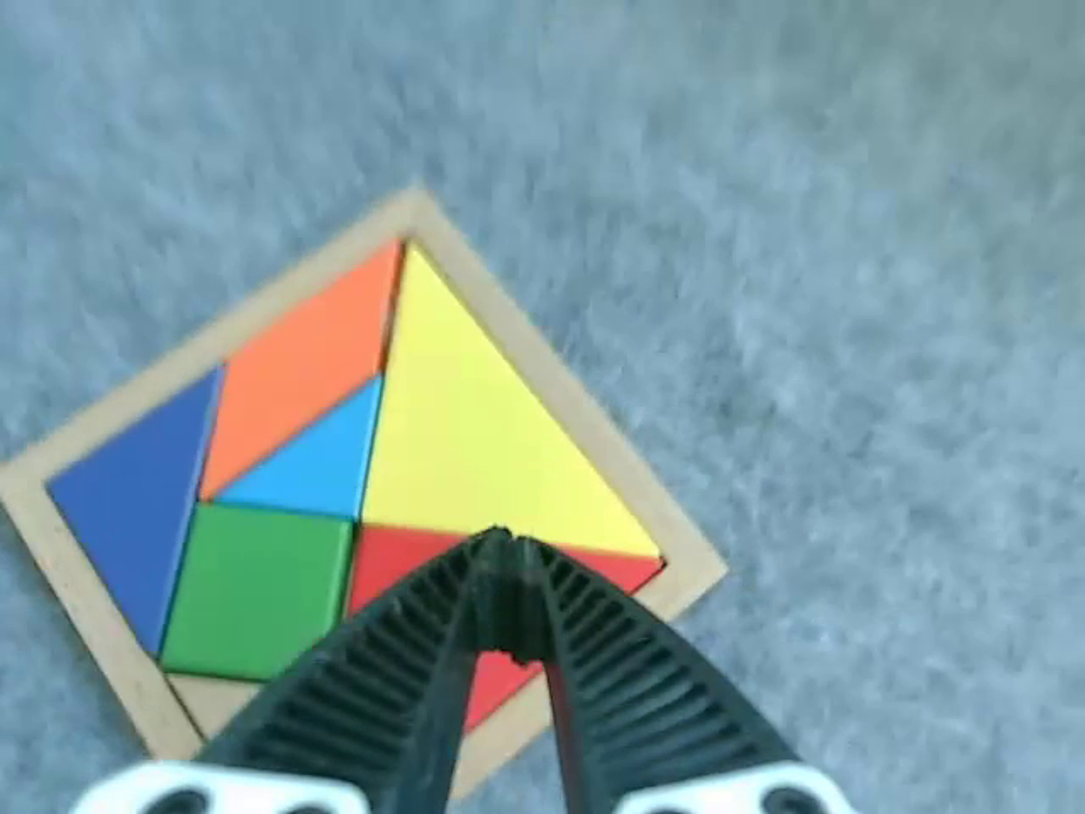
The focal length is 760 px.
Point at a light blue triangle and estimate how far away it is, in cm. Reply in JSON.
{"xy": [316, 467], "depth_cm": 17.3}
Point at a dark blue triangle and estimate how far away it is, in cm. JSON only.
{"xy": [138, 494], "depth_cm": 17.1}
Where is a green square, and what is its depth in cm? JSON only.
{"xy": [256, 585], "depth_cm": 16.6}
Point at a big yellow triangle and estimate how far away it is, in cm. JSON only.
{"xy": [458, 424], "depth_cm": 17.6}
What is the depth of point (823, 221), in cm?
20.2
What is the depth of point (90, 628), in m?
0.164
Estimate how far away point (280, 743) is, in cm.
8.1
